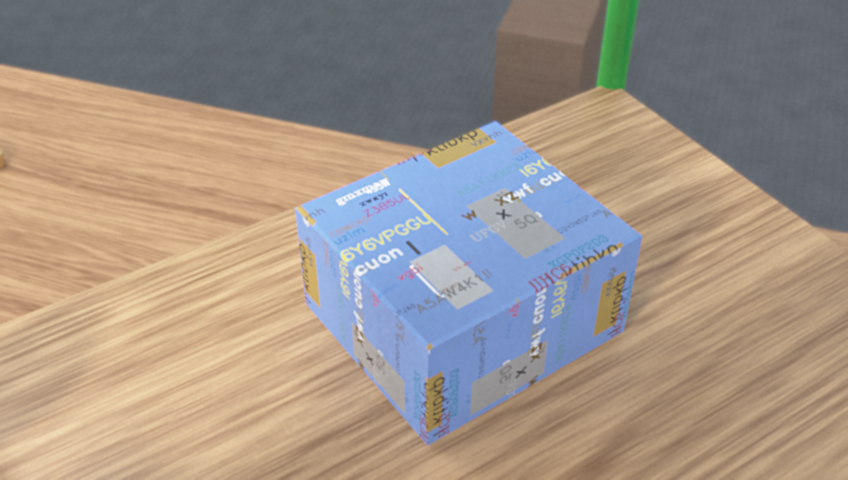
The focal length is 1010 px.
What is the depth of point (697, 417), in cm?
25.3
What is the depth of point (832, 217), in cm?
205.5
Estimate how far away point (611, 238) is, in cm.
24.8
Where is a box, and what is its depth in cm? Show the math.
Location: (465, 275)
Opposite edges: (338, 340), (588, 194)
Size in pixels = √((588 - 338)² + (340 - 194)²) = 290 px
Actual size ≈ 7.5 cm
Distance = focal length · actual size / size in pixels = 1010 · 7.5 / 290 = 26.1 cm
